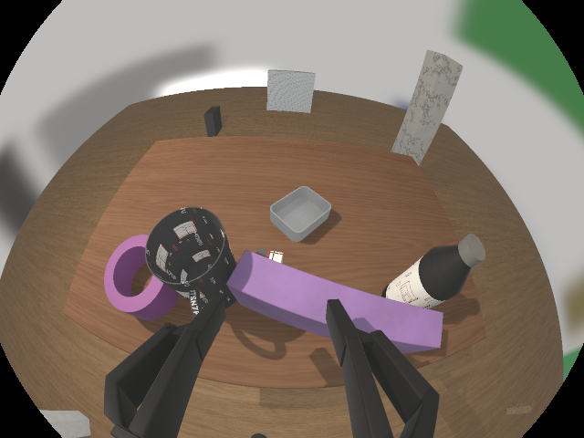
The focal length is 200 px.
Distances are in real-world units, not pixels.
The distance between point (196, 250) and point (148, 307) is 10 cm.
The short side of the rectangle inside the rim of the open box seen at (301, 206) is 6 cm.
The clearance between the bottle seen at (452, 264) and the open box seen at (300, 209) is 15 cm.
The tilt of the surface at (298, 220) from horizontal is 0 deg.
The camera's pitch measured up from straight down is 38 deg.
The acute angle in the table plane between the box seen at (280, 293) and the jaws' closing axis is 21 deg.
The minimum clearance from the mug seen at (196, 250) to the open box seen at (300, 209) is 9 cm.
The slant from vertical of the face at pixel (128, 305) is 90 deg.
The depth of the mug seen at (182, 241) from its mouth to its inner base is 11 cm.
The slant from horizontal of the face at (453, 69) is 90 deg.
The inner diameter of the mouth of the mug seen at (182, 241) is 8 cm.
